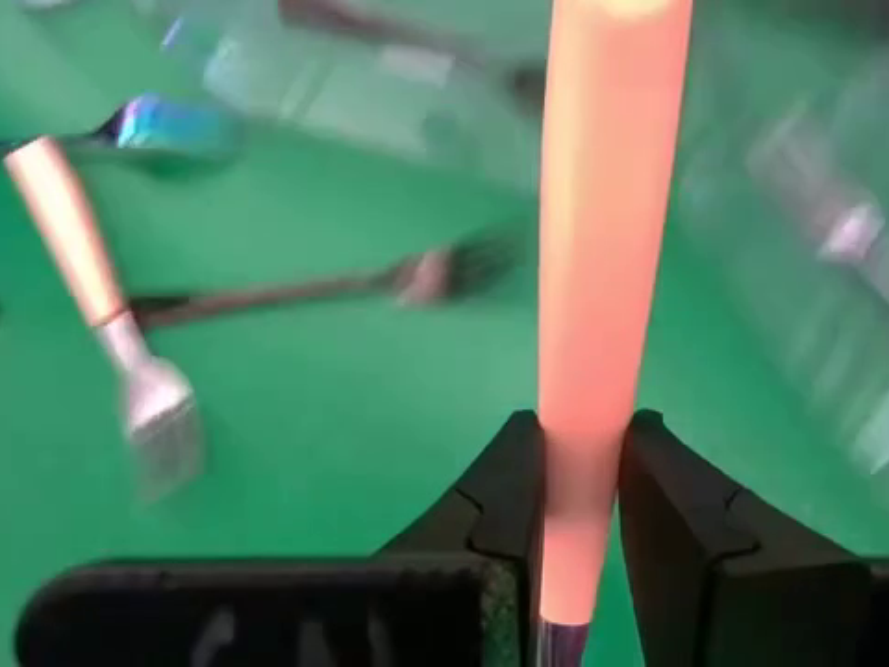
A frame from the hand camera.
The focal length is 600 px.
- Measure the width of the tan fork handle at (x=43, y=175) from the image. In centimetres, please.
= 2.4
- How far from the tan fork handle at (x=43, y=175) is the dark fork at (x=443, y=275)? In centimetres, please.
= 21.3
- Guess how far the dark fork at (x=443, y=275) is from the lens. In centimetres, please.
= 28.2
